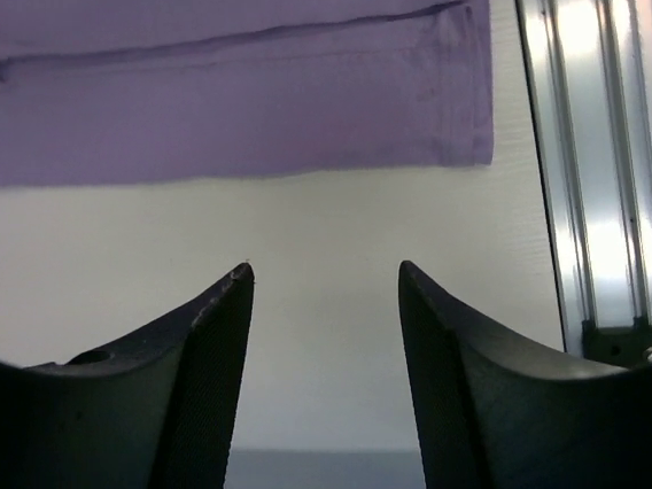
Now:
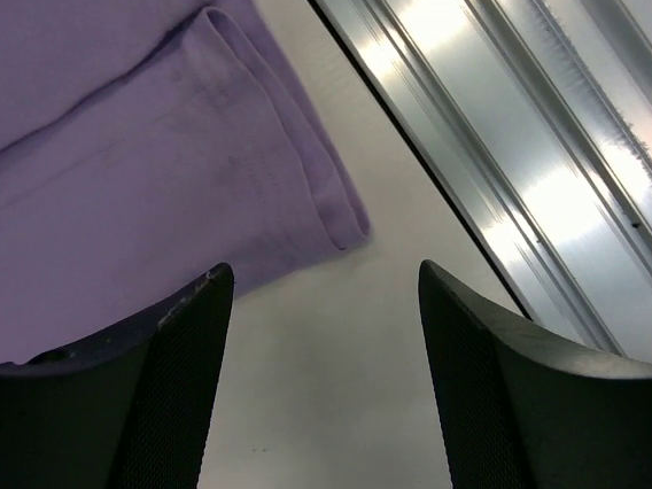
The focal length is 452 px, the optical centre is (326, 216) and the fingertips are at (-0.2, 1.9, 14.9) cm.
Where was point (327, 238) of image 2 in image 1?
[470, 155]
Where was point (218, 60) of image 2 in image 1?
[455, 33]
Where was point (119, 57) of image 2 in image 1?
[396, 5]
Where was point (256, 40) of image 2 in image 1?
[481, 32]
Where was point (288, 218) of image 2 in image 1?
[454, 135]
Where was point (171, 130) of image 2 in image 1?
[404, 58]
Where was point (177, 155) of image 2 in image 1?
[401, 74]
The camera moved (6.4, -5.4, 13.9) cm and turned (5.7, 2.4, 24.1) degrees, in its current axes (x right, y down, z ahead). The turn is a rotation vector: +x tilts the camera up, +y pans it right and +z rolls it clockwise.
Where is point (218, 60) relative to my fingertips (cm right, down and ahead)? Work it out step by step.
Match in image 1: (455, 33)
Lens distortion: small
With the camera's turn undone = (455, 33) rotated by (-5.7, -2.4, -24.1) degrees = (358, 53)
Shift in x = 358 - 218 = 140 px
Pixels from centre = 358 - 326 = 32 px
Depth = (focal length · move right - pixels from centre · move ahead) / shift = (452 · 6.4 - 32 · 13.9) / 140 = (2892.8 - 444.8) / 140 = 2448 / 140 = 17.5 cm
Right of the camera = (x - centre x) · depth / focal length = (218 - 326) · 17.5 / 452 = -4.2 cm
Down from the camera = (y - centre y) · depth / focal length = (60 - 216) · 17.5 / 452 = -6.0 cm
Offset = (right, down, depth) - fingertips = (-4.2, -6.0, 17.5) - (-0.2, 1.9, 14.9) = (-4.0, -7.9, 2.6) cm
Between the fingers? no
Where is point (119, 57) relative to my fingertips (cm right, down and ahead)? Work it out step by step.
Match in image 1: (396, 5)
Lens distortion: small
With the camera's turn undone = (396, 5) rotated by (-5.7, -2.4, -24.1) degrees = (296, 51)
Shift in x = 296 - 119 = 177 px
Pixels from centre = 296 - 326 = -30 px
Depth = (focal length · move right - pixels from centre · move ahead) / shift = (452 · 6.4 - (-30) · 13.9) / 177 = (2892.8 - (-417)) / 177 = 3309.8 / 177 = 18.7 cm
Right of the camera = (x - centre x) · depth / focal length = (119 - 326) · 18.7 / 452 = -8.6 cm
Down from the camera = (y - centre y) · depth / focal length = (57 - 216) · 18.7 / 452 = -6.6 cm
Offset = (right, down, depth) - fingertips = (-8.6, -6.6, 18.7) - (-0.2, 1.9, 14.9) = (-8.4, -8.5, 3.8) cm
Between the fingers? no
